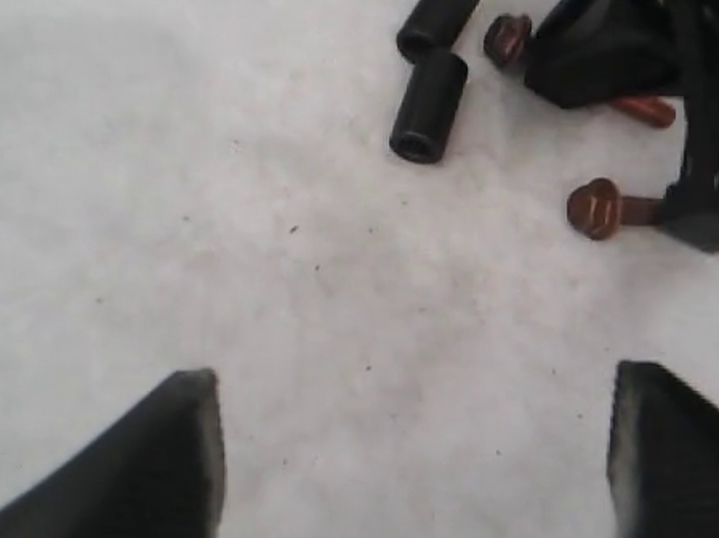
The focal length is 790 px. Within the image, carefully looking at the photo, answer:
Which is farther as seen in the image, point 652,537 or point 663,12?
point 663,12

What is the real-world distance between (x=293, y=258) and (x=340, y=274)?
1.4cm

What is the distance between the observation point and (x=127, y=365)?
0.209 m

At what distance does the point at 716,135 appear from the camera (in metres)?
0.170

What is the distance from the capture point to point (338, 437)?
21.8cm

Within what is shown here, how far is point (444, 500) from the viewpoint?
221mm

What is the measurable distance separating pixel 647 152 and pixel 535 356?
0.289ft

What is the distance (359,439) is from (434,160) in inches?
3.36

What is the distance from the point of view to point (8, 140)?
216 millimetres

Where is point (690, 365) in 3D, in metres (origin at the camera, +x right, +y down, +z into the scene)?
(0.107, 0.031, 0.253)

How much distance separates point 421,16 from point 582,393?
127 mm

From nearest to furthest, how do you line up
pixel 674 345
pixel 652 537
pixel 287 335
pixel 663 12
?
pixel 652 537 → pixel 663 12 → pixel 287 335 → pixel 674 345

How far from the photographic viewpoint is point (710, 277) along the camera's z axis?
10.38 inches

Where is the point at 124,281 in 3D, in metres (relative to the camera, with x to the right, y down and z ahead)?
(-0.062, 0.003, 0.214)

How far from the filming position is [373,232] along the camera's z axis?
0.236 m

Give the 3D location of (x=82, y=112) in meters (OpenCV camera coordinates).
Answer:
(-0.077, -0.044, 0.223)

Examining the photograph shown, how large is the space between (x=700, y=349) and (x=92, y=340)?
0.185 metres

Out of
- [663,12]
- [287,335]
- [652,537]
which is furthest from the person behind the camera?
[287,335]

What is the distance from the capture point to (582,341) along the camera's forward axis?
0.245 meters

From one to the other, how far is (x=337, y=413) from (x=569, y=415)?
0.232ft

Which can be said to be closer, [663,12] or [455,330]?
[663,12]

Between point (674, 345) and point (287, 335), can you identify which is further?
point (674, 345)

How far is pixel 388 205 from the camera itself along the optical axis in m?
0.240
